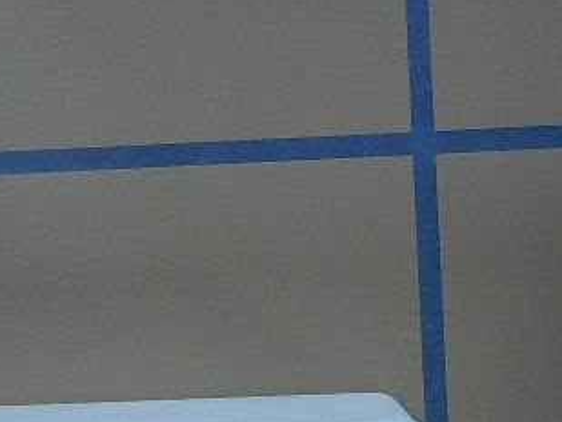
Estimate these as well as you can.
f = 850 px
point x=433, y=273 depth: 357 millimeters
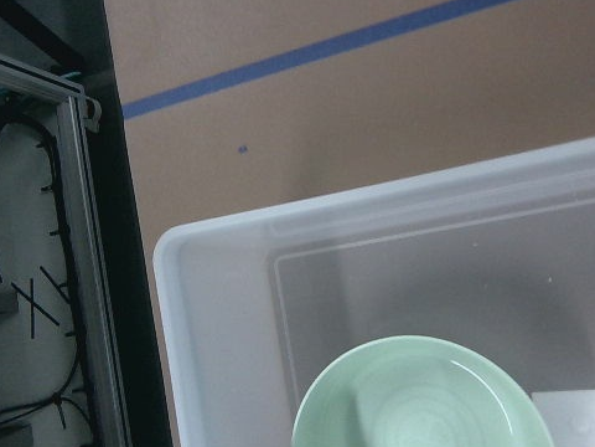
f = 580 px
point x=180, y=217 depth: 358 millimeters
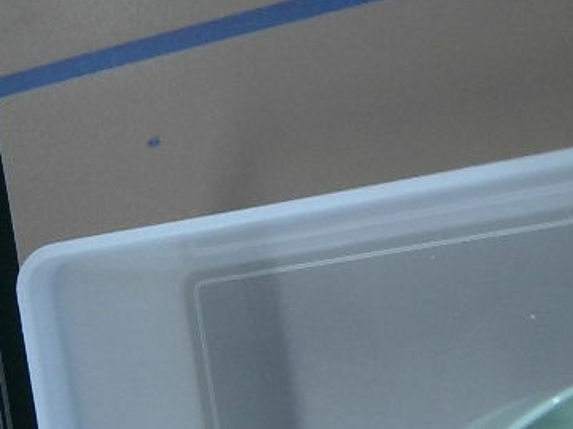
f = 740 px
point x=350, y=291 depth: 311 millimeters
